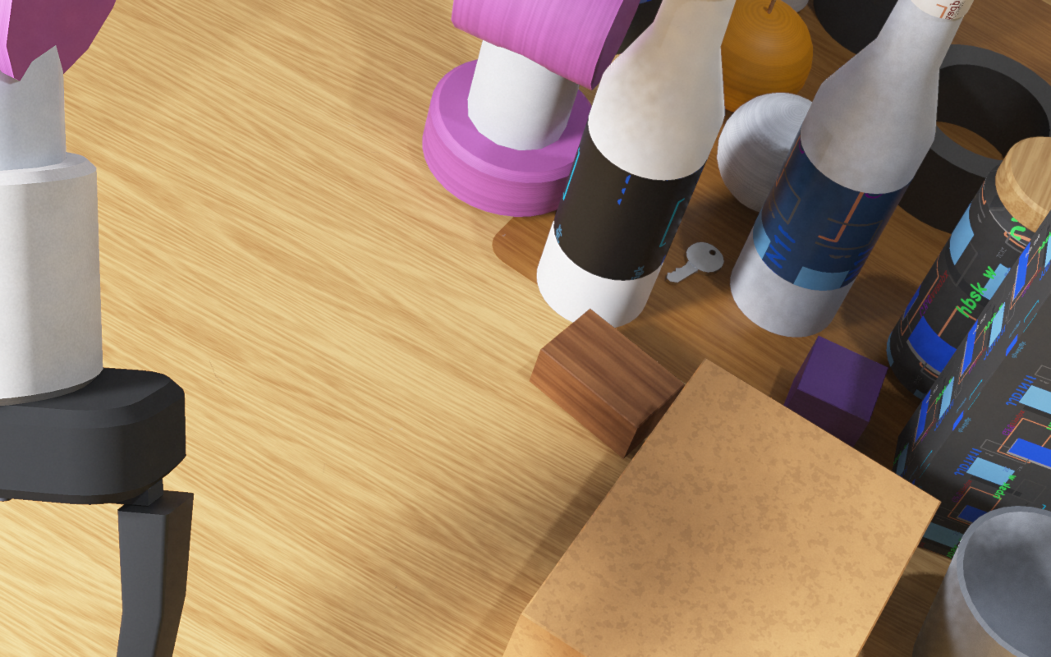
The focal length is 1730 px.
What is the Euclidean distance between point (727, 367) and point (600, 225) (centimeters)?
about 11.5 centimetres
Tell me how far into the scene the block at pixel (605, 382) sits, measured from the camera. Use centimeters.
about 83.7 centimetres
Which of these is closer to the viewer: point (22, 472) or point (277, 31)?
point (22, 472)
What is the true 3D distance from point (993, 464) to the block at pixel (605, 382) (centimeters)?
about 18.5 centimetres
